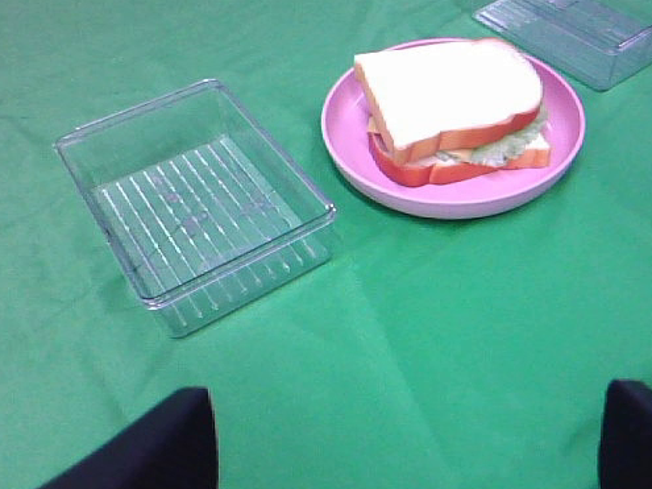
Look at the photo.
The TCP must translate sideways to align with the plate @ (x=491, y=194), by 0.071 metres right.
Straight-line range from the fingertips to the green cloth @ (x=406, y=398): 0.280 metres.
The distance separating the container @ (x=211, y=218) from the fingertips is 0.406 metres.
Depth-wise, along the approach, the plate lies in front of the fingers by 0.377 metres.
